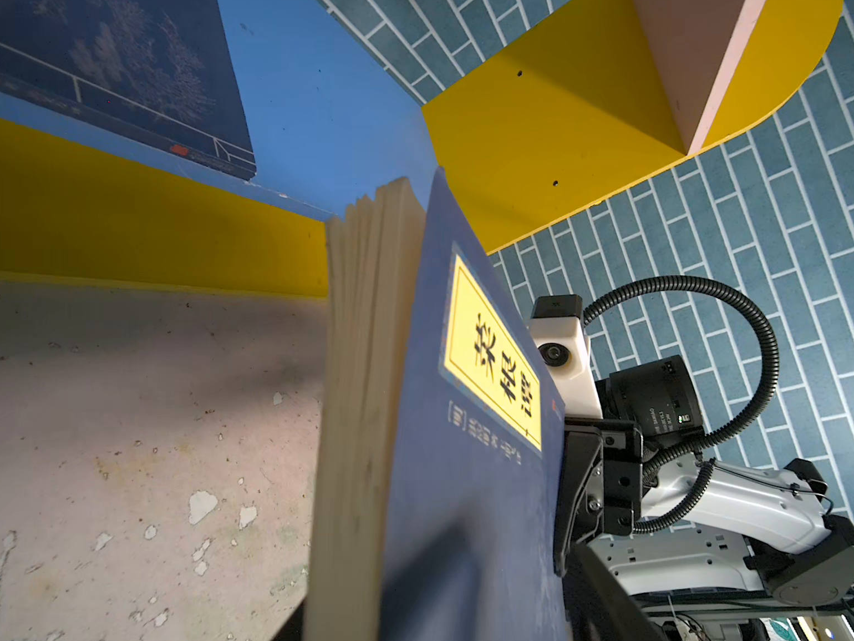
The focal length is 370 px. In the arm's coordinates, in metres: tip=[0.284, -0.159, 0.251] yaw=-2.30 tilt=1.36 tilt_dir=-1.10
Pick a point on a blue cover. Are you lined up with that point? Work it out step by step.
Blue cover: at (471, 583)
Where the gripper would land if it went straight down: (49, 625)
Gap right in the image ~ 0.002 m
Gap up in the image ~ -0.004 m
Image right, in the arm's axes = (cos(yaw), sin(yaw)) = (cos(-2.30), sin(-2.30)) = (-0.666, -0.746)
Image up, in the arm's axes = (-sin(yaw), cos(yaw)) = (0.746, -0.666)
Move = gap right * image right + gap up * image up = 0.002 * (-0.666, -0.746) + (-0.004) * (0.746, -0.666) = (-0.004, 0.001) m
Goal = tip + move = (0.284, -0.159) + (-0.004, 0.001) = (0.280, -0.158) m
Length of the move = sqrt((-0.004)**2 + 0.001**2) = 0.004 m
Lined up (within 0.02 m)? 0.004 < 0.02, so yes
